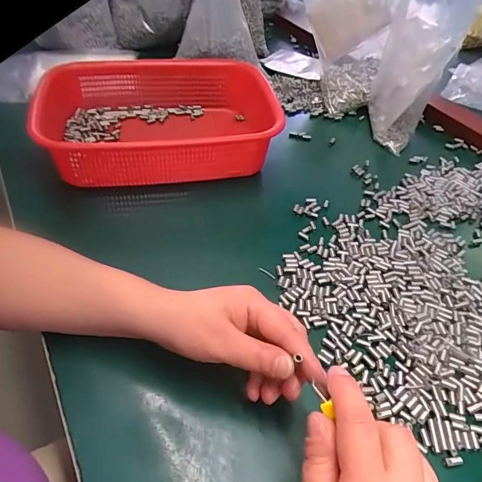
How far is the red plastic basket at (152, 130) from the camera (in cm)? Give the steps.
Opposite edges: (25, 127), (284, 116)
Real size: about 36.6 cm
Size in pixels = sqrt((284 - 25)^2 + (127 - 116)^2) = 259 px
Focal length: about 410 px
Depth = focal length * real size / size in pixels = 410 * 36.6 / 259 = 57.9 cm
